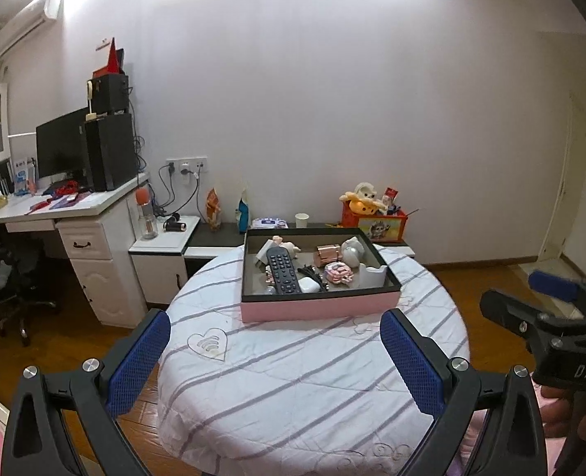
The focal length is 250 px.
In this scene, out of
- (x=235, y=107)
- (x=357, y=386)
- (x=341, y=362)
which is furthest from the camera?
(x=235, y=107)

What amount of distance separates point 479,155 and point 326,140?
117.4 cm

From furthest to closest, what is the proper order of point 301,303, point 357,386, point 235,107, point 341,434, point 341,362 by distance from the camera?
point 235,107 > point 301,303 > point 341,362 > point 357,386 > point 341,434

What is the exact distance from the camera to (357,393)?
291mm

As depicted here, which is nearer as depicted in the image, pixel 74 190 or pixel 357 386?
pixel 357 386

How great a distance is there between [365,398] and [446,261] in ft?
6.199

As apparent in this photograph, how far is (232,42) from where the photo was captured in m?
1.000

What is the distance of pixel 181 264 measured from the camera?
1133 millimetres

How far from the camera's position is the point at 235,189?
1388 mm

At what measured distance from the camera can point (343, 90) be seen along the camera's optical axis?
1.180 meters

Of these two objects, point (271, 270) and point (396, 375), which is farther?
point (271, 270)

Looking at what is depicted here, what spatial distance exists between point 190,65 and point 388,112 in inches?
44.12

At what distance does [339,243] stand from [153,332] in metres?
0.568

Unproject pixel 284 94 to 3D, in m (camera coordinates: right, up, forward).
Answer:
(-0.032, 0.748, 1.172)

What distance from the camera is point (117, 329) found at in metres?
1.119

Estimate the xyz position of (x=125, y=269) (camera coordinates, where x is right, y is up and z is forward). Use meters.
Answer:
(-0.814, -0.159, 1.041)

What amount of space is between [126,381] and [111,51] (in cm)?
139.2

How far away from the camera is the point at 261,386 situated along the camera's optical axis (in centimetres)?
30.0

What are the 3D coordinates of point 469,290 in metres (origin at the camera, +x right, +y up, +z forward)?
(1.380, -0.403, 1.597)

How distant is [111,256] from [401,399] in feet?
3.803

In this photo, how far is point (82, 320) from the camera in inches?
43.02

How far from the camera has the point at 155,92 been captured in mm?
1069

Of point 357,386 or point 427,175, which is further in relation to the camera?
point 427,175
